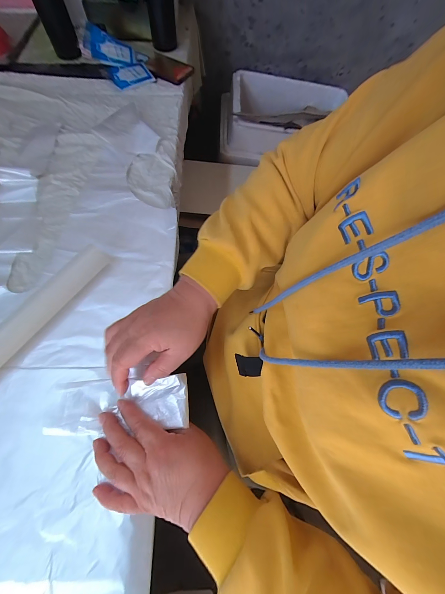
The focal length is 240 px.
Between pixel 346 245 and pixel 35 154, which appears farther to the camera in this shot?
pixel 35 154

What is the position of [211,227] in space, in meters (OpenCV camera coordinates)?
(-0.013, -0.086, 0.299)

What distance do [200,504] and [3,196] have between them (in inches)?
21.58

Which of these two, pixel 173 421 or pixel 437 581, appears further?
pixel 173 421

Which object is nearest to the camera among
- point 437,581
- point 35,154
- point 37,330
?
point 437,581

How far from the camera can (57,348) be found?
0.337 metres

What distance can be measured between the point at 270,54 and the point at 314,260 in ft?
2.943

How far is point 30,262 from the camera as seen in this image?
0.386 meters

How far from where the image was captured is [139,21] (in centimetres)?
56.2

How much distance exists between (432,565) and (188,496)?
20.4 centimetres

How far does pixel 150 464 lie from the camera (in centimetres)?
26.2

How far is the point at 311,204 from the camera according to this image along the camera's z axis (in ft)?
0.927

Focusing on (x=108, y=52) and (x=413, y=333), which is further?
(x=108, y=52)

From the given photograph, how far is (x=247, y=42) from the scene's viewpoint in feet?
2.366

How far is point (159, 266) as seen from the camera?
1.273 ft

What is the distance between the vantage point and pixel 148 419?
0.297 metres

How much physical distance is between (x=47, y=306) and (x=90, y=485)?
0.770ft

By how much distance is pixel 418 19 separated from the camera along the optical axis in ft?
2.297

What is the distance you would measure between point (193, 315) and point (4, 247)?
1.146 feet

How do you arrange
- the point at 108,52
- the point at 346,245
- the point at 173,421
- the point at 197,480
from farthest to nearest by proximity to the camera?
1. the point at 108,52
2. the point at 173,421
3. the point at 197,480
4. the point at 346,245

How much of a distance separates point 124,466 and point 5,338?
228mm

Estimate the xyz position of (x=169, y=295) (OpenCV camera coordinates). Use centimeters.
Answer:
(-6.3, -0.2, 29.1)

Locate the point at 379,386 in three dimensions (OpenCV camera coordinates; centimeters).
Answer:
(9.8, 5.5, 15.1)
